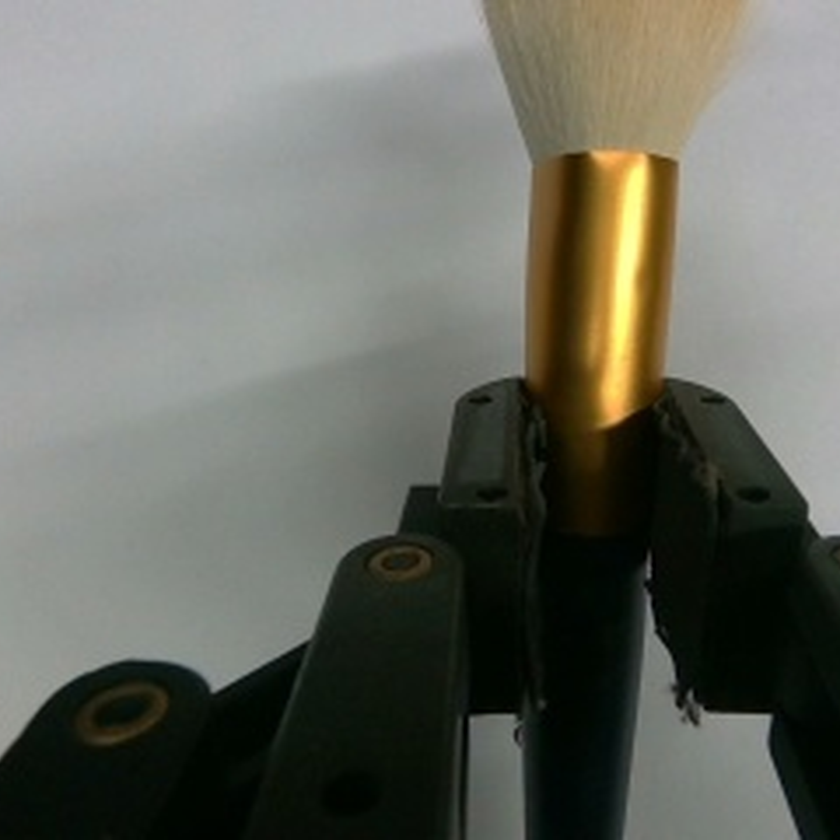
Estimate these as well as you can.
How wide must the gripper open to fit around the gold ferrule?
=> 1.5 cm.
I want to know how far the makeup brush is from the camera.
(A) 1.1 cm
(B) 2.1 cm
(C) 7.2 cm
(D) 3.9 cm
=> C
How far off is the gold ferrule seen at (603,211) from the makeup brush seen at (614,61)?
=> 1.4 cm.
